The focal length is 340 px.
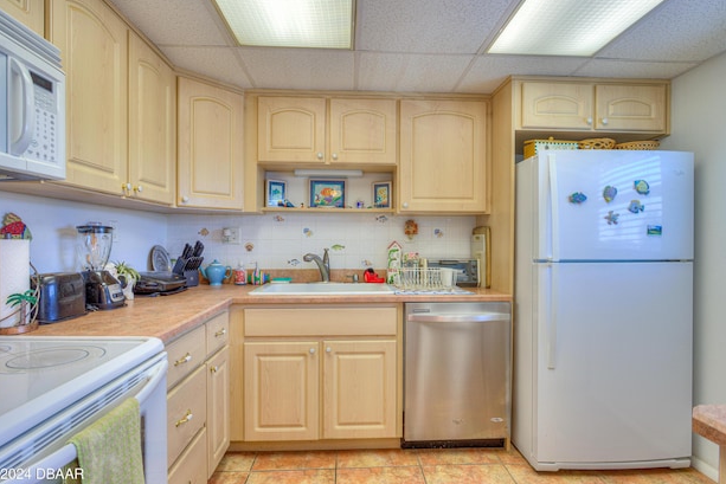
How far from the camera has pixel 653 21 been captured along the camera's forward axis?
4.87 ft

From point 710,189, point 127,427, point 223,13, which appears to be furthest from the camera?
point 710,189

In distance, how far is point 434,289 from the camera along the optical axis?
2051 mm

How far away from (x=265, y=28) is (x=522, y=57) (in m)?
1.31

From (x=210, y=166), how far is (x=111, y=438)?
64.6 inches

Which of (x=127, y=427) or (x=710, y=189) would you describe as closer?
(x=127, y=427)

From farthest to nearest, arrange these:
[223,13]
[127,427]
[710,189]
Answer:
[710,189]
[223,13]
[127,427]

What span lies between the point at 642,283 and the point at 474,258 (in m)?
0.95

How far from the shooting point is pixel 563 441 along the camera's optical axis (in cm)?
170

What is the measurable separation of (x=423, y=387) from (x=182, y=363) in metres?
1.22

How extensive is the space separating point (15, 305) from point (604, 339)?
7.95 feet

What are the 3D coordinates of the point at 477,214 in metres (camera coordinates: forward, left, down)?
(2.37, -0.82, -0.19)

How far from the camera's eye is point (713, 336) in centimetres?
171

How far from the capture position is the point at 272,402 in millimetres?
1825

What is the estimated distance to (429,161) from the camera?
7.19 ft

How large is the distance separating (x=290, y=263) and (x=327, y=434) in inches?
45.0

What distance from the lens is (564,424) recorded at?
1697 mm

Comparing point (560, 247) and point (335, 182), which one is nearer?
point (560, 247)

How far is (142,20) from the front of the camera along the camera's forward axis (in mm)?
1505

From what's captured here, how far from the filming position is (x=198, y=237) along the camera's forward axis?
2418mm

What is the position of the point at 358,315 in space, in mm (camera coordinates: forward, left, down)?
(1854, 25, 406)

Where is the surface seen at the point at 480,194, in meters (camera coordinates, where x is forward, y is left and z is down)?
(2.20, -0.77, -0.31)
